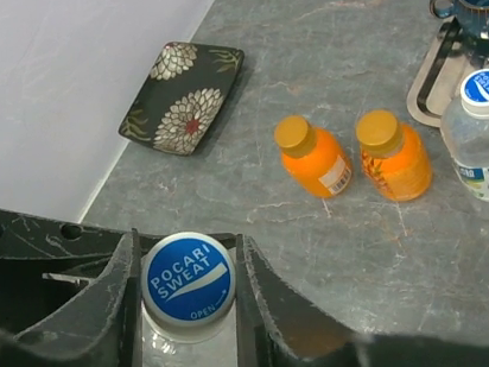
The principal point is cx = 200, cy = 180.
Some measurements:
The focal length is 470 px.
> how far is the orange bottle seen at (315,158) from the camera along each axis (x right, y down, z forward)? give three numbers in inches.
[4.8, -0.9, 19.5]
